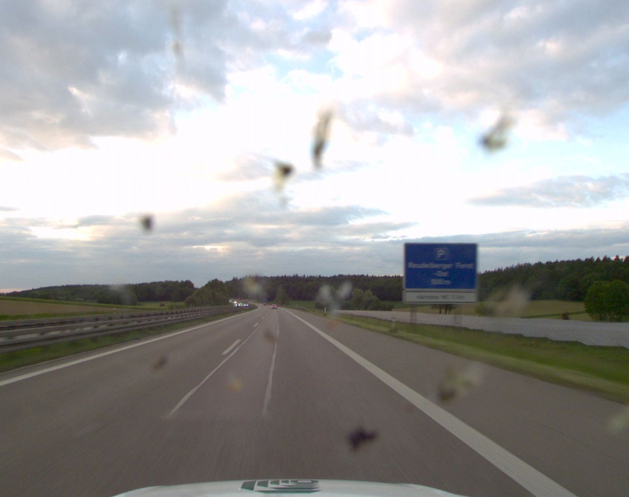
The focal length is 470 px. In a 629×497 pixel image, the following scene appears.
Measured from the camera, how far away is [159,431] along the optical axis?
534 centimetres

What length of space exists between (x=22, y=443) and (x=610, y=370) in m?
11.4

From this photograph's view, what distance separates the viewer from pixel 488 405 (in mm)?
6857

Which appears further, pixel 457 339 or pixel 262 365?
pixel 457 339

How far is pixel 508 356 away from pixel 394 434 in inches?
333

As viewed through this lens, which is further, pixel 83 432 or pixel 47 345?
pixel 47 345

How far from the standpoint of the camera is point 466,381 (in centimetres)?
903

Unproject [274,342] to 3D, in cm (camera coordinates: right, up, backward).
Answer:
(-165, -368, -1841)

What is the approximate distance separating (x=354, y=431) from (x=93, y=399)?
4.44 metres

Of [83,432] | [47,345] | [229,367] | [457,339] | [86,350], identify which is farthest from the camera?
[457,339]

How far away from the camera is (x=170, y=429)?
5.43 metres

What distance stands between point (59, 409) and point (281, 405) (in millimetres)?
3304

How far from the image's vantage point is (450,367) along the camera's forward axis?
11.0 meters

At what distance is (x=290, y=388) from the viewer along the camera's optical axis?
8.19m

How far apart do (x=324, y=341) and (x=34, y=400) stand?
12.4 meters

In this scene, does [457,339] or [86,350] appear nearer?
[86,350]

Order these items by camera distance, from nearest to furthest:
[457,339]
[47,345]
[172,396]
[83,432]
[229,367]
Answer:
1. [83,432]
2. [172,396]
3. [229,367]
4. [47,345]
5. [457,339]

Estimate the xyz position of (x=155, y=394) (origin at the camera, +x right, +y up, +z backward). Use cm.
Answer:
(-272, -245, -761)

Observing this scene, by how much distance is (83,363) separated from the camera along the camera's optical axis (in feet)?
39.0

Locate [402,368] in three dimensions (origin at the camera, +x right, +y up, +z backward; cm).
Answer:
(195, -269, -1062)

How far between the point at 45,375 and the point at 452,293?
2112cm

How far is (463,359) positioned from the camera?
12450 millimetres

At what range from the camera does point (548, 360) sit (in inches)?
513
